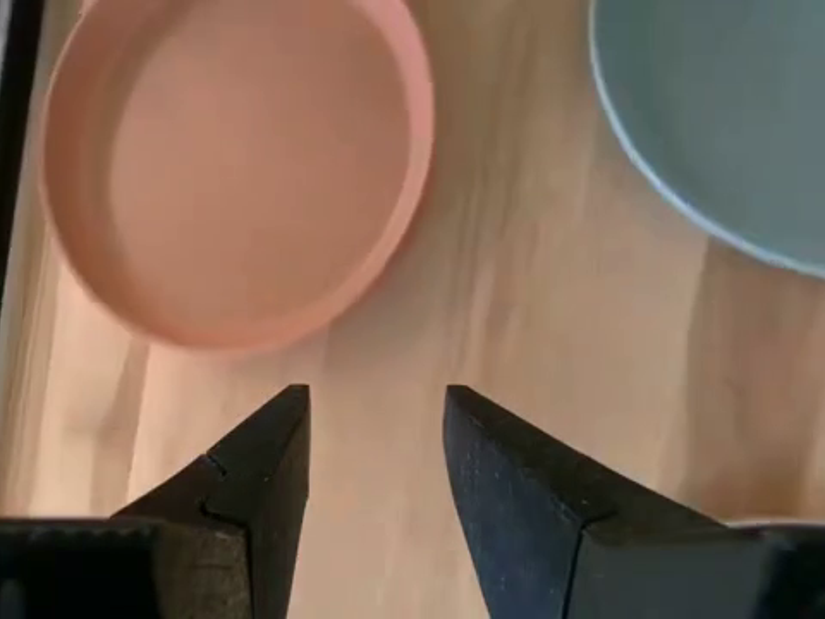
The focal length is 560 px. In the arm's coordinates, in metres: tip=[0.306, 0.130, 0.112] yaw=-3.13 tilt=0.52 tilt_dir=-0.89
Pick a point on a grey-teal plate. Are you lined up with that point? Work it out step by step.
Grey-teal plate: pixel (736, 78)
Spot straight below the gripper: (461, 374)
Error right in the picture ~ 0.097 m
Error up in the picture ~ 0.106 m
Picture right, in the arm's axes = (cos(yaw), sin(yaw)) = (cos(-3.13), sin(-3.13)) = (-1.000, -0.012)
Picture up, in the arm's axes = (-sin(yaw), cos(yaw)) = (0.012, -1.000)
Move = error right * picture right + error up * picture up = 0.097 * (-1.000, -0.012) + 0.106 * (0.012, -1.000) = (-0.096, -0.107) m
New position = tip + move = (0.306, 0.130) + (-0.096, -0.107) = (0.210, 0.023) m
Distance to move = sqrt((-0.096)**2 + (-0.107)**2) = 0.144 m
Lined up (within 0.02 m)? 0.144 >= 0.02, so no
